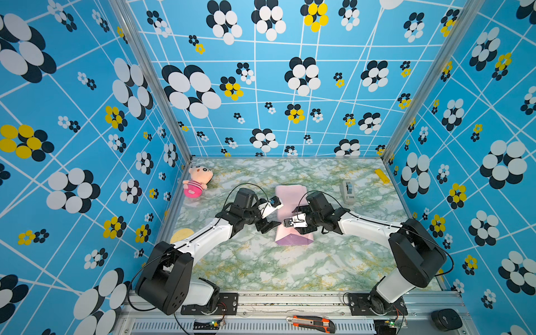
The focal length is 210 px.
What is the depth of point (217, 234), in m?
0.557
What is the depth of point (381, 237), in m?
0.519
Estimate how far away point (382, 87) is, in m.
0.933
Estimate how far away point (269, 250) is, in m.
0.880
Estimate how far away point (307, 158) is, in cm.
123.7
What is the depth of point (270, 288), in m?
0.790
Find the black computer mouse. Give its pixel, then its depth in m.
(445, 320), 0.694 m
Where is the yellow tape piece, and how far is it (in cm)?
(384, 177), 111.8 cm
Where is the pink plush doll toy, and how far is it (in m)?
(200, 176), 1.056 m
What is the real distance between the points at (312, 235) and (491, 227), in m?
0.581
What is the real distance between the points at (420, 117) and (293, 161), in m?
0.655
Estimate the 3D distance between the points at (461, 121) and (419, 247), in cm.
58.0
